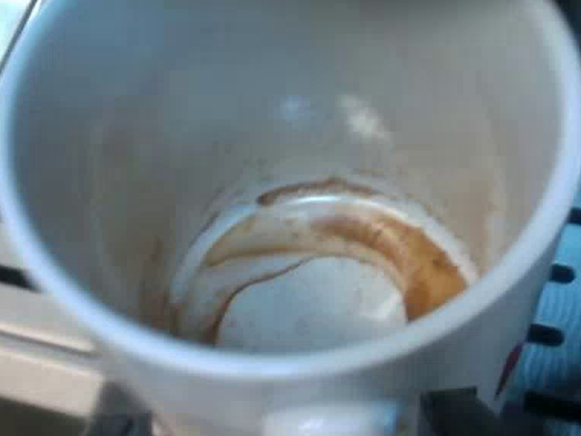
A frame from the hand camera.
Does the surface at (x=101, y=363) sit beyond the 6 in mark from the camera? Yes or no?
Yes
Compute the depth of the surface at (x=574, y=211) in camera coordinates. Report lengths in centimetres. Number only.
22.6
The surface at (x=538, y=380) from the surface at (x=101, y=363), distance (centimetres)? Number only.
10.0
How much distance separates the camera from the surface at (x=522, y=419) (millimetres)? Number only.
202
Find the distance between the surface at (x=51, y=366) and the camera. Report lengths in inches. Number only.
8.6
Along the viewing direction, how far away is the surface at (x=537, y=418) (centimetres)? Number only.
20.1
